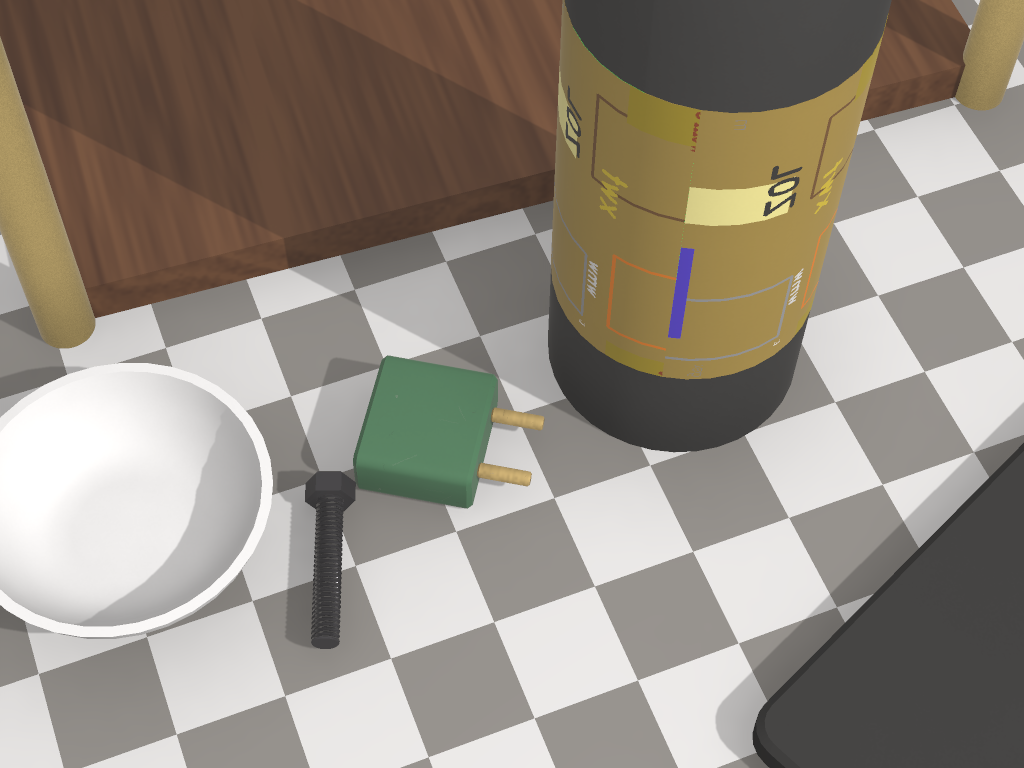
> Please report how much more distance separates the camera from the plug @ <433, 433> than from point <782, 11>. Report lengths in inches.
5.3
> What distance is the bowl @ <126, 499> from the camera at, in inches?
19.9
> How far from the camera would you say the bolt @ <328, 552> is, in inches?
19.4
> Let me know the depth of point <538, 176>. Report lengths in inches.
22.0
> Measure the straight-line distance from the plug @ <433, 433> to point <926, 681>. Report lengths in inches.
5.9
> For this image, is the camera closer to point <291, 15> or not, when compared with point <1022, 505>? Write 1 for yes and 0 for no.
0
